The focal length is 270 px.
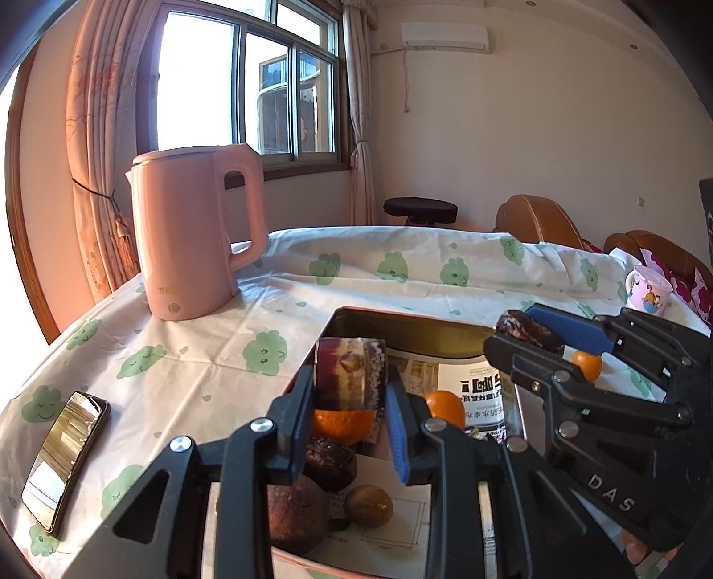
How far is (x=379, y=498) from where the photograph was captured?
116 millimetres

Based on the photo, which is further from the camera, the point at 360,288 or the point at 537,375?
the point at 360,288

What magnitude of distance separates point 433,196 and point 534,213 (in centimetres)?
127.3

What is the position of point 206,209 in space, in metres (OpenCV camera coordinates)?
(-0.171, -0.115, 0.282)

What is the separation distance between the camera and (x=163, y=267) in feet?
0.902

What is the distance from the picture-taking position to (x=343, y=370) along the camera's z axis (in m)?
0.103

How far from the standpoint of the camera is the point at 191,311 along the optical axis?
30.5 centimetres

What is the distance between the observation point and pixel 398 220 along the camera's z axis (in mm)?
2315

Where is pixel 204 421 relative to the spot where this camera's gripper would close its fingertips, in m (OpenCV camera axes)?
(-0.113, 0.057, 0.048)

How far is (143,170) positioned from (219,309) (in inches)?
8.12

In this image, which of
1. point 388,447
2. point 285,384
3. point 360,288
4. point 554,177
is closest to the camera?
point 388,447

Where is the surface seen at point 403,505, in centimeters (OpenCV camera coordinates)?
(3.3, 12.1, 12.9)

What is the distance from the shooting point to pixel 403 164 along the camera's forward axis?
2.240 metres

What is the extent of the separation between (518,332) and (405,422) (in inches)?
2.92

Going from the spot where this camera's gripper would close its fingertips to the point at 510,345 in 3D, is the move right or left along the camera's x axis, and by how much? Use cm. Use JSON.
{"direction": "right", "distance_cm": 7.4}

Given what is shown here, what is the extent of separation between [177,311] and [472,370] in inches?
13.45

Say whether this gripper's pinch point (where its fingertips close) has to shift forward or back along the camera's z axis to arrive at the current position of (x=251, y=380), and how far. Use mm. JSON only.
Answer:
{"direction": "forward", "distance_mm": 92}

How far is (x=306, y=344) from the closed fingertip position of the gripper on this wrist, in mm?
142

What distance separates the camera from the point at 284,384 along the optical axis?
220 millimetres

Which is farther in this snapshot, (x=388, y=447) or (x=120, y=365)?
(x=120, y=365)

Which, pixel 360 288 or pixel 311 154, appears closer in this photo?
pixel 360 288

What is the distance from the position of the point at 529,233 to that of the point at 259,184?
140.5 cm

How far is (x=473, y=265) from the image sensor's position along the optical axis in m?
0.374

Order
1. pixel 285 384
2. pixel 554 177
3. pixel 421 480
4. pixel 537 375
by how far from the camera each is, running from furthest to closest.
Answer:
pixel 554 177, pixel 285 384, pixel 537 375, pixel 421 480

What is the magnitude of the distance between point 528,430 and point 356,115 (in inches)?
93.47

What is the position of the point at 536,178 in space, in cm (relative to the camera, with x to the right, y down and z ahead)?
(164.5, -111.1, 178.4)

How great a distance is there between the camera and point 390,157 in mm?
2252
